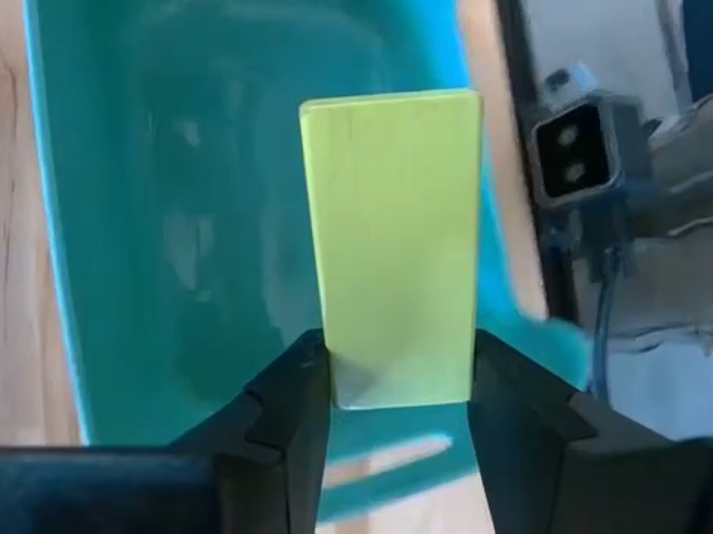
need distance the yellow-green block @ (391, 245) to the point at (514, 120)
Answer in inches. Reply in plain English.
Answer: The distance is about 8.1 in.
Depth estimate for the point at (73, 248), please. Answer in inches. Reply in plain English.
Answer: Roughly 4.3 in from the viewpoint.
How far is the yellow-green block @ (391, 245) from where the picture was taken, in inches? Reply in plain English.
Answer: It's 3.4 in away.
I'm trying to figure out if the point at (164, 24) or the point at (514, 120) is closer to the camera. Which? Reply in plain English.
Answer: That would be the point at (164, 24).
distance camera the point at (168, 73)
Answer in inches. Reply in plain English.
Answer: It's roughly 7.8 in from the lens.
